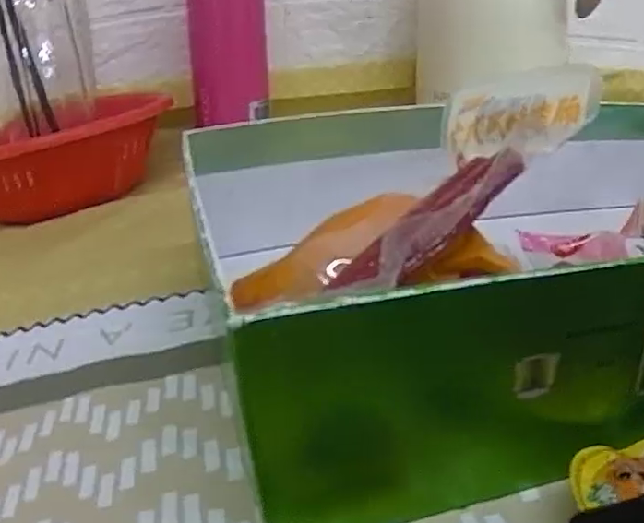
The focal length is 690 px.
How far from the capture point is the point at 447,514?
0.573ft

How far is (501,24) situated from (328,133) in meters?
0.268

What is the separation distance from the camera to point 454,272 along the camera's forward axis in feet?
0.647

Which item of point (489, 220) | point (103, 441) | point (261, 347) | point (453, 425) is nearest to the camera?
point (261, 347)

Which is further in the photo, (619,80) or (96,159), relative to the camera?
(619,80)

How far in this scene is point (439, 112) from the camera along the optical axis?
13.75 inches

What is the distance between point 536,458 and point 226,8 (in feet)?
1.462

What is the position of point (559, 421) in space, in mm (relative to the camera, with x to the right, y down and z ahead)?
(63, 42, 172)

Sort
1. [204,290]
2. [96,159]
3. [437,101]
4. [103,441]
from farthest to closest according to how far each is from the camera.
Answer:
[437,101], [96,159], [204,290], [103,441]

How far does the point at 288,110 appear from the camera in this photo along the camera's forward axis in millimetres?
621

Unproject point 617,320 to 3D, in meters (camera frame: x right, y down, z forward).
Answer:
(0.075, 0.013, 0.163)

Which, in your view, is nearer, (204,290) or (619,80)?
(204,290)

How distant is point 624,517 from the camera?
128 mm

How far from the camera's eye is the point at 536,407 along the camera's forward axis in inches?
6.61

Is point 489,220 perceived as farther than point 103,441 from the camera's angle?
Yes

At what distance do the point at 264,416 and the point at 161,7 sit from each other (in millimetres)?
528

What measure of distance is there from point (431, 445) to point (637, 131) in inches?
11.68

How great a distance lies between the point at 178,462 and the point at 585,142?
0.291 metres

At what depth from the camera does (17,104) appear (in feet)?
1.535

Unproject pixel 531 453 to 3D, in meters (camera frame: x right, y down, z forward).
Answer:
(0.057, 0.051, 0.175)

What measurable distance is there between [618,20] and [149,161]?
495mm

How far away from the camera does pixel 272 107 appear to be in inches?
24.39

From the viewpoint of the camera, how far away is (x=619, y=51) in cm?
67.7
